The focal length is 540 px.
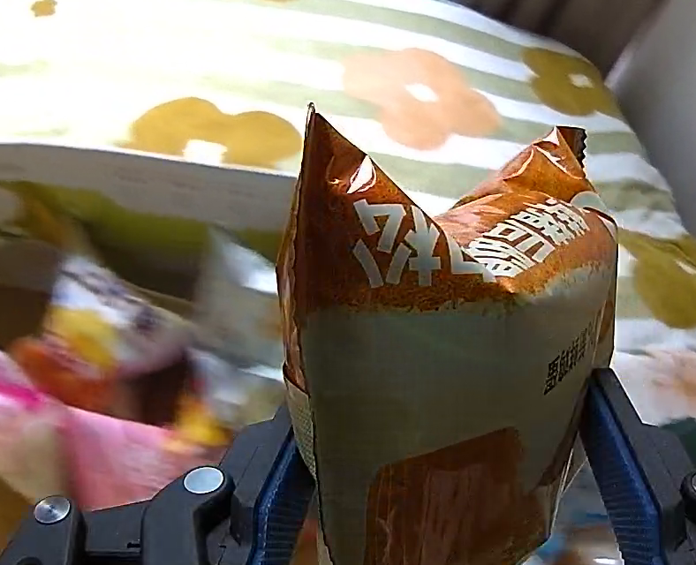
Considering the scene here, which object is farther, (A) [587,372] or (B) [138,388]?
(B) [138,388]

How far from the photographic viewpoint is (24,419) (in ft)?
0.755

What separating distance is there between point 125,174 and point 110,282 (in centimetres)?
6.2

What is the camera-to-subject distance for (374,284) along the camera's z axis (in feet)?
0.219

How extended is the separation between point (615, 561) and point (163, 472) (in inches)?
12.00

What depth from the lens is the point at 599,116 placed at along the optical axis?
0.985 meters

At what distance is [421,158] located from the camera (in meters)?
0.822

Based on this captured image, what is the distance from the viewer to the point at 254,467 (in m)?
0.086

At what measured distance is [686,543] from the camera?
0.196 feet

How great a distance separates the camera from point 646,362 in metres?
0.435

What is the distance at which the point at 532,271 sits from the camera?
84 millimetres

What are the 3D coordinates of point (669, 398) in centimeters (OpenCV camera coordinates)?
(27.8, 10.9, 41.4)

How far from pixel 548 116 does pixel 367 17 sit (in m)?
0.412

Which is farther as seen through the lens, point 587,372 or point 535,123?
point 535,123

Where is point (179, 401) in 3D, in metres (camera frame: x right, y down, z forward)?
(-0.097, 0.067, 0.295)

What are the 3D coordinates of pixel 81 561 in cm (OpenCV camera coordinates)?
(-4.1, 4.1, 6.6)

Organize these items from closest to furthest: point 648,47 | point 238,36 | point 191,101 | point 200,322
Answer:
point 200,322 < point 191,101 < point 238,36 < point 648,47

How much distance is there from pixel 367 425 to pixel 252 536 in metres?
0.025

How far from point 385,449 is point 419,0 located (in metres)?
1.202

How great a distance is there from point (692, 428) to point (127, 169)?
1.570ft

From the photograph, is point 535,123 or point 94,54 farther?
point 535,123

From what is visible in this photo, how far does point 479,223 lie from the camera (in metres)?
0.095

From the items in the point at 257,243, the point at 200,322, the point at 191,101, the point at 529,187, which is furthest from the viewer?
the point at 191,101
